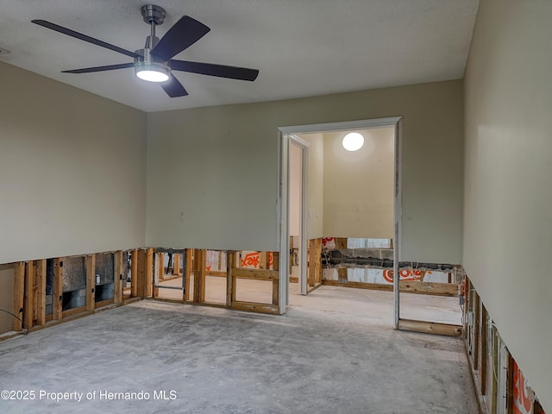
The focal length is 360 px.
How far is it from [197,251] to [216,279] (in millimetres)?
2004

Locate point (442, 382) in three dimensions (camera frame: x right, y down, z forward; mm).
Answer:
(1260, 1332, 2770)

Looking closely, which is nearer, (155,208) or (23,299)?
(23,299)

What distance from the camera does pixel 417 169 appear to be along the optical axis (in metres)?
4.00

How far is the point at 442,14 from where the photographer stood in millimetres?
2600

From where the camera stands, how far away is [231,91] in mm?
4352

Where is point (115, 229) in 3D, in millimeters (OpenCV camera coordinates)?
(-2133, 303, 4840)

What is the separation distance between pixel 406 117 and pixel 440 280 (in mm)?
3008

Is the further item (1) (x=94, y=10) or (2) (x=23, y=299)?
(2) (x=23, y=299)

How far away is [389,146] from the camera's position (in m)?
6.12

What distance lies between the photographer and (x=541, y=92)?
3.47 ft

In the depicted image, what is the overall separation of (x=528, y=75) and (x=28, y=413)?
3.12 metres

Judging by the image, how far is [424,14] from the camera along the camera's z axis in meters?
2.61

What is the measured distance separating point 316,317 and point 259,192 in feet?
5.65

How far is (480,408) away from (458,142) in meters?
2.54

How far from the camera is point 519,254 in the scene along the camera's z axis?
133cm

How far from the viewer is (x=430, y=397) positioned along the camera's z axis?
2.55 metres

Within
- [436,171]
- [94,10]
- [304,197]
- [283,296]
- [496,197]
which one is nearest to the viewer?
[496,197]

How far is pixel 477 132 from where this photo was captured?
2.57 meters

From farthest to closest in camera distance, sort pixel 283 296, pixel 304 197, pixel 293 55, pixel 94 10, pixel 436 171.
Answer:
pixel 304 197
pixel 283 296
pixel 436 171
pixel 293 55
pixel 94 10

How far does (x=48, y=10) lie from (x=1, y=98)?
1398 millimetres

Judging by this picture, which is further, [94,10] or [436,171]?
[436,171]

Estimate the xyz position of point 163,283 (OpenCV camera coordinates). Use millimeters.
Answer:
(-1943, 1318, 6301)
